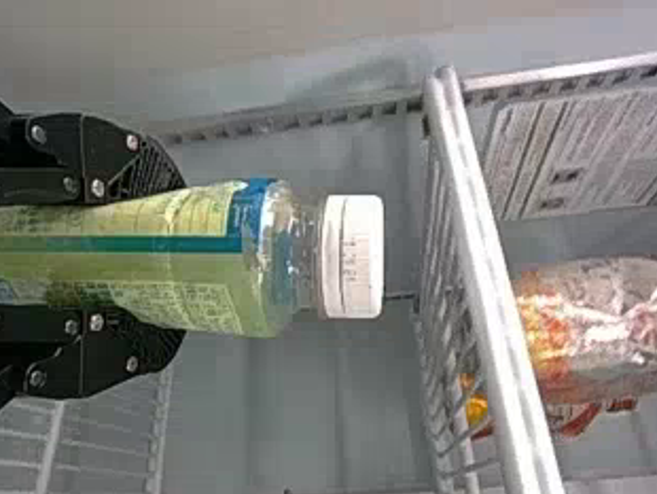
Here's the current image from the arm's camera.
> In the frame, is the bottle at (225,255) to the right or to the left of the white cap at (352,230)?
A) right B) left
B
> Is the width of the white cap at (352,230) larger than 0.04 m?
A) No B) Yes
A
